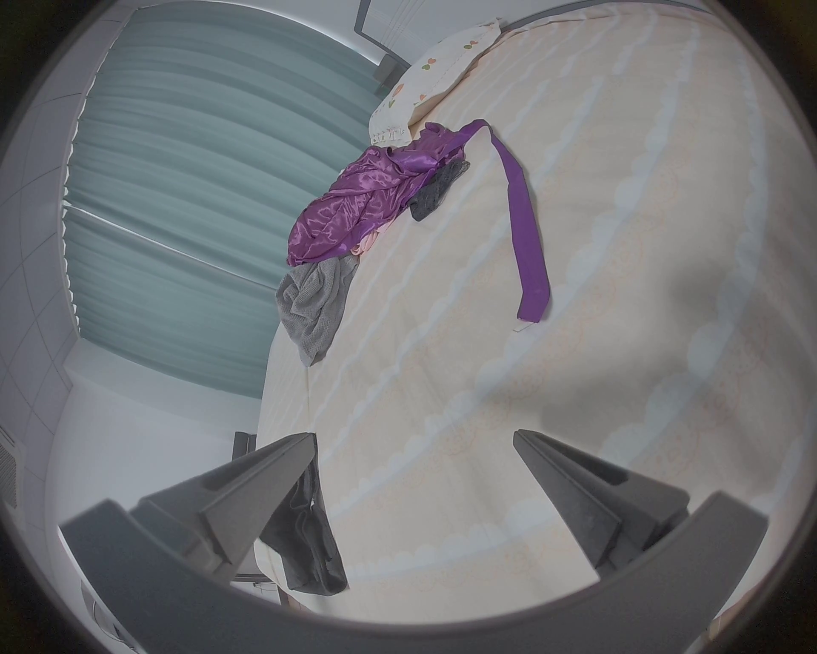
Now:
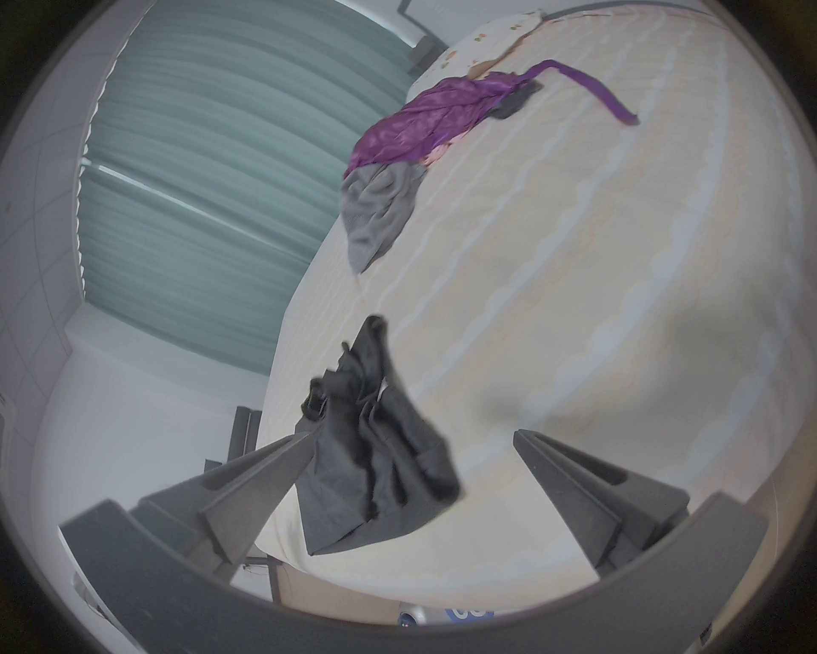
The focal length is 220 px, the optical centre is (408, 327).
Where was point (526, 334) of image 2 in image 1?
[371, 526]
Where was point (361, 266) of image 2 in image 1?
[307, 363]
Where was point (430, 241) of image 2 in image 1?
[342, 380]
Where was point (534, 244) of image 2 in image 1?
[386, 456]
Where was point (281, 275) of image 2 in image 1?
[267, 308]
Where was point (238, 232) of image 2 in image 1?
[221, 270]
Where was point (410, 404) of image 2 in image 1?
[325, 522]
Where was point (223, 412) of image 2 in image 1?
[222, 437]
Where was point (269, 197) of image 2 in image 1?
[247, 235]
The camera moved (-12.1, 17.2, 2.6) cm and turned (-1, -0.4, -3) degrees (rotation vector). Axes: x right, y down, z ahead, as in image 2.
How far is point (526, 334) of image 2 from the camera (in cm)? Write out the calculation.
Same point in image 1: (371, 526)
Lens distortion: too large to triangulate
Depth by eye: about 13.6 cm
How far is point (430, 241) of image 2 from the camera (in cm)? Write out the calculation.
Same point in image 1: (342, 380)
Lens distortion: small
Without the rotation = (342, 380) rotated by (1, 0.4, 3) degrees = (341, 372)
Shift in y = 372 - 241 = 131 px
Pixels from centre = 372 - 327 = 45 px
Depth = (focal length * move down - pixels from centre * move ahead) / shift = (220 * 17.2 - 45 * 2.6) / 131 = (3784 - 117) / 131 = 3667 / 131 = 28.0 cm
